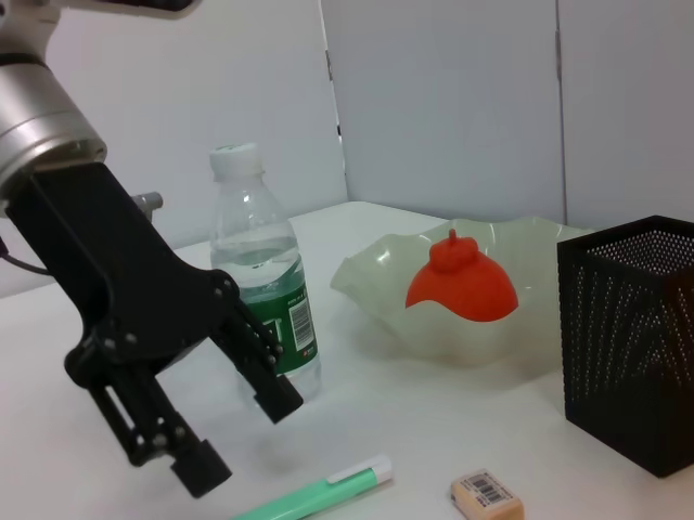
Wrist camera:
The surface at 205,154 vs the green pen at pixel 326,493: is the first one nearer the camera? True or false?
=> False.
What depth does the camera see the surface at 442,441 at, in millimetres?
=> 385 mm.
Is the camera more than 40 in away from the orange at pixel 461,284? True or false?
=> False.
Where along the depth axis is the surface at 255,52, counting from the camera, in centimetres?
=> 91.5 cm.
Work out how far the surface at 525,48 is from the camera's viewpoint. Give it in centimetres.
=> 69.6 cm.
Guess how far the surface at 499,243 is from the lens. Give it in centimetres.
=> 59.6 cm.
